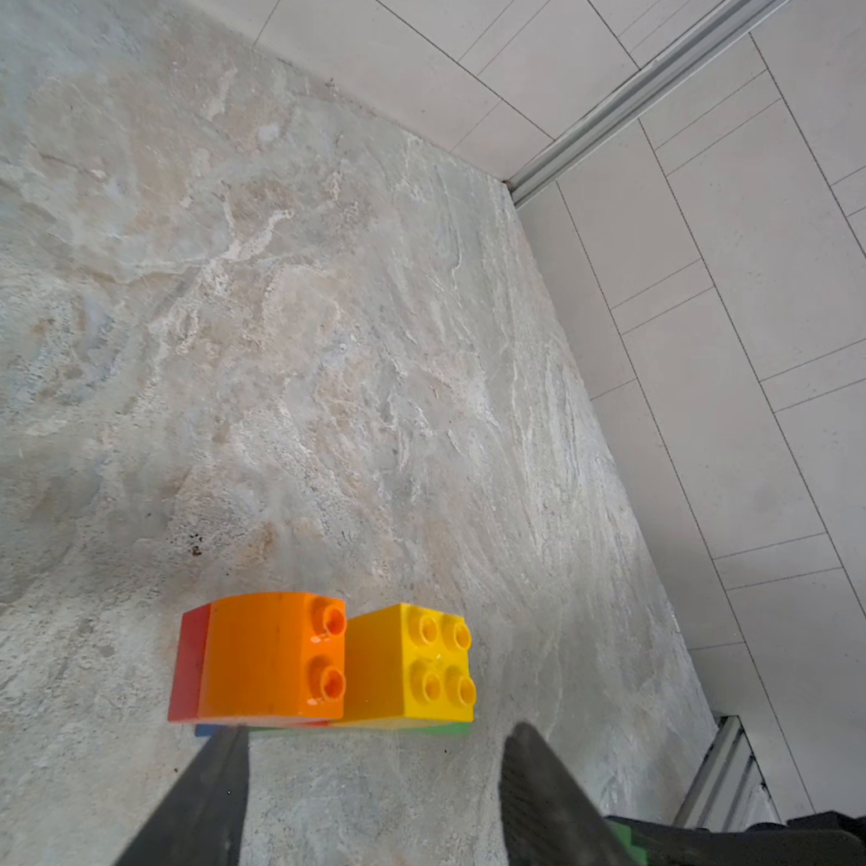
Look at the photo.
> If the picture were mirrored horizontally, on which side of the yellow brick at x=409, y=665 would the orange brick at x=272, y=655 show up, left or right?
Right.
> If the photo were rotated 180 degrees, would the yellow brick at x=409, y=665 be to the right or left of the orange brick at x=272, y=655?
Left.
